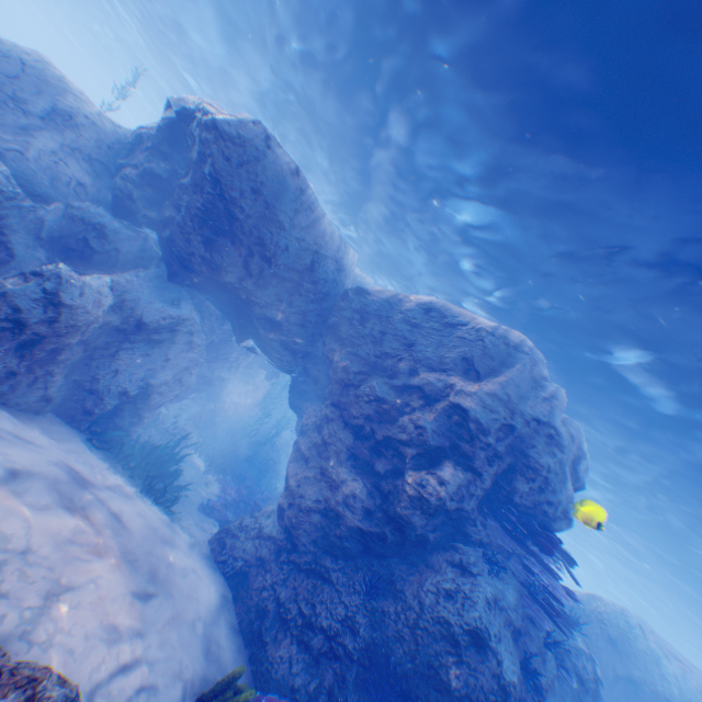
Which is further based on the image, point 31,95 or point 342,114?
point 342,114

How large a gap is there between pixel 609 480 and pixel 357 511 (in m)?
16.9

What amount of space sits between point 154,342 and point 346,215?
43.1 ft

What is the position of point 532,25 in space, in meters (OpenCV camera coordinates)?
(3.21, -5.75, 6.21)

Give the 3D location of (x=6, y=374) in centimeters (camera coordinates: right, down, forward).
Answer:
(-557, 38, 566)

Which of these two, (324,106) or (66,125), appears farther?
(324,106)

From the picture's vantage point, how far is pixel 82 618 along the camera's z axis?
12.6 ft

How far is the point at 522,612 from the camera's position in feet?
23.9

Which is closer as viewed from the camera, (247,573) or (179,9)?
(247,573)

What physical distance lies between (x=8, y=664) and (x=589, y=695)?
11719 mm

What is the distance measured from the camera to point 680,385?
9.62m

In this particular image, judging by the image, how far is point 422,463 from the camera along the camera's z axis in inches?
295

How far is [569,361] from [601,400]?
204 centimetres

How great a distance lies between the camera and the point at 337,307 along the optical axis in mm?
9461

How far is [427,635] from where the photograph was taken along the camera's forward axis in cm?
614

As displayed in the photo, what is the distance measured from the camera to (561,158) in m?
7.56

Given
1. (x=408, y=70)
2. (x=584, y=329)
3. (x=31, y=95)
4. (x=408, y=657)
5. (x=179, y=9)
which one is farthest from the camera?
(x=179, y=9)

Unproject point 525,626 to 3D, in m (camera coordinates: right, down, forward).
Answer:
(3.59, 5.67, 7.21)

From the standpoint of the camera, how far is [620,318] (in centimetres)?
953

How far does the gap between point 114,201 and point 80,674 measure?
8738 mm

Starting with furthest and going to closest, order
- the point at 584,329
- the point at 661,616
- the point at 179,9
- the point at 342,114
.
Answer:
the point at 661,616 > the point at 179,9 > the point at 342,114 > the point at 584,329

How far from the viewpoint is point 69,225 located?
7254 mm

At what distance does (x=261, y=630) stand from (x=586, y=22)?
1195cm
